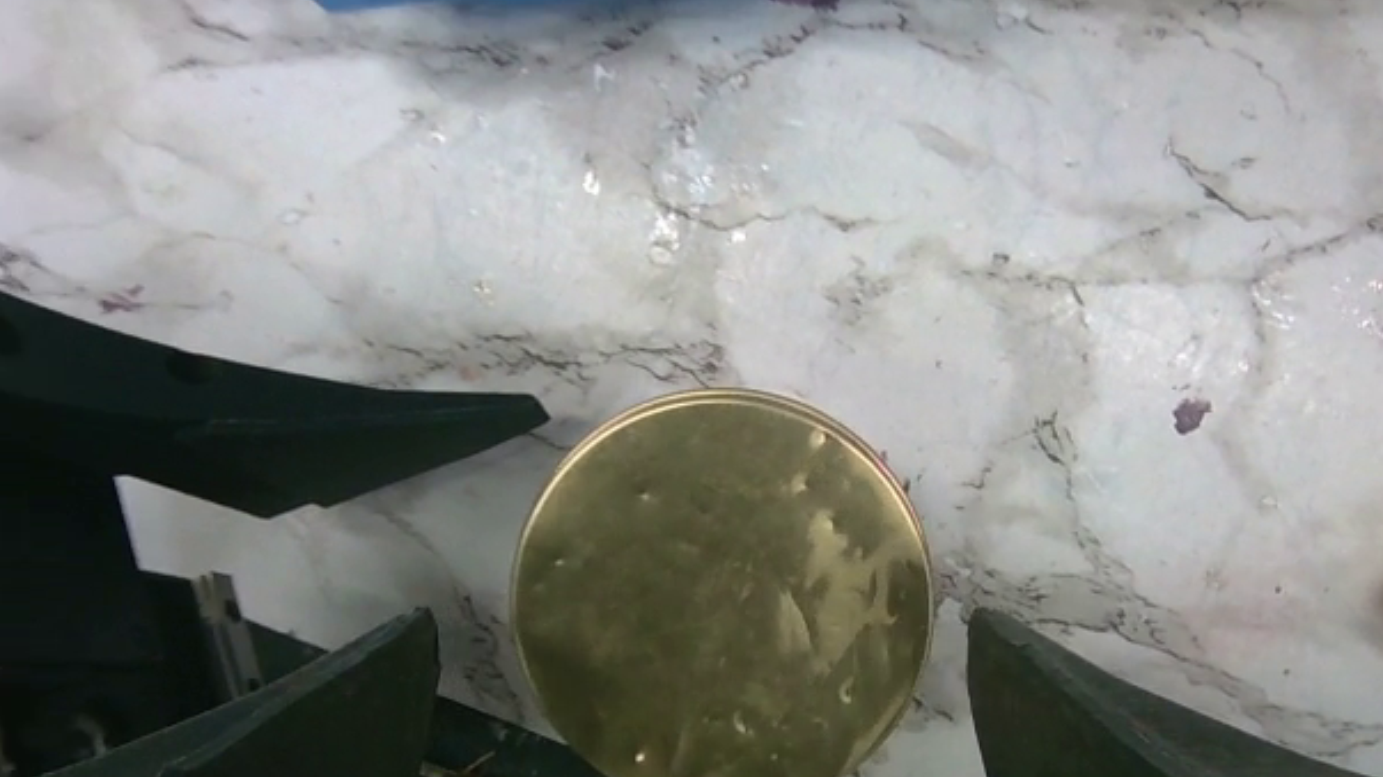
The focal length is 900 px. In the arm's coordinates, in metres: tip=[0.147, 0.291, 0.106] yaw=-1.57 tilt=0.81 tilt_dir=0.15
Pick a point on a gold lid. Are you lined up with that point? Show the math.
Gold lid: pixel (723, 564)
Spot straight below the gripper: (725, 610)
Gap right in the image ≈ 0.000 m
Gap up in the image ≈ 0.008 m
Image right, in the arm's axes = (cos(yaw), sin(yaw)) = (cos(-1.57), sin(-1.57)) = (0.001, -1.000)
Image up, in the arm's axes = (-sin(yaw), cos(yaw)) = (1.000, 0.001)
Move = gap right × image right + gap up × image up = 0.000 × (0.001, -1.000) + 0.008 × (1.000, 0.001) = (0.008, 0.000) m
New position = tip + move = (0.147, 0.291) + (0.008, 0.000) = (0.155, 0.291) m
Distance to move = √(0.008² + 0.000²) = 0.008 m
Lined up (within 0.02 m)? 0.008 < 0.02, so yes
